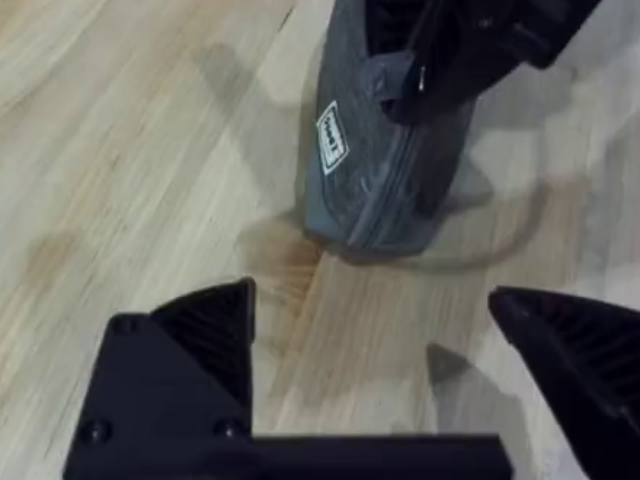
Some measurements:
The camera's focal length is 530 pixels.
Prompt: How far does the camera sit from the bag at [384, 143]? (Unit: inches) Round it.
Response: Approx. 10 in.

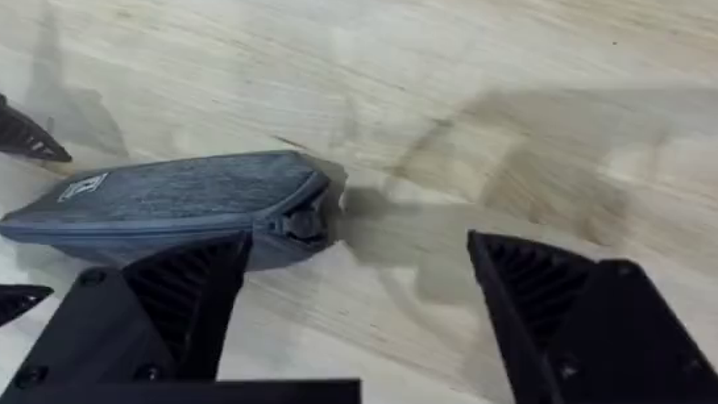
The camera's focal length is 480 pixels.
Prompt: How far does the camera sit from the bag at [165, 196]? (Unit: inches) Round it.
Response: Approx. 13 in.

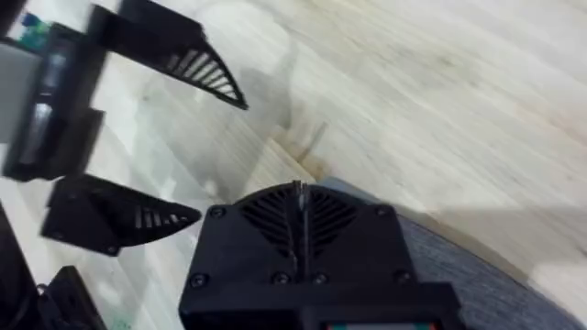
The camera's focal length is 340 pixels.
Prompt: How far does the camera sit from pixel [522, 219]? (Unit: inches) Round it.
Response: Approx. 9 in.

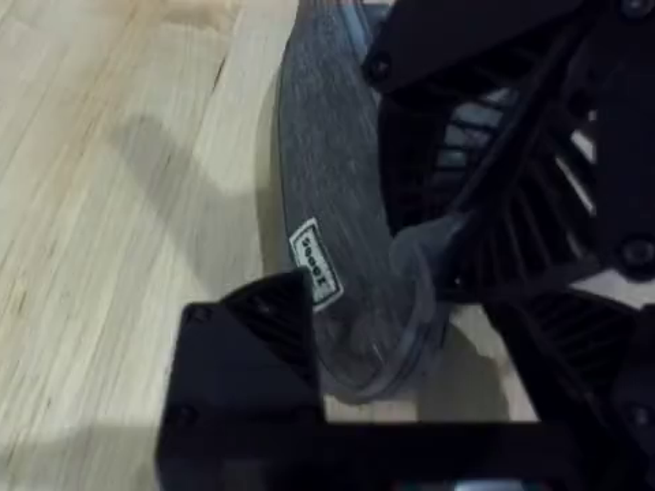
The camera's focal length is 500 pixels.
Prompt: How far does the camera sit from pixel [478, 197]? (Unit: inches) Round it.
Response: Approx. 5 in.

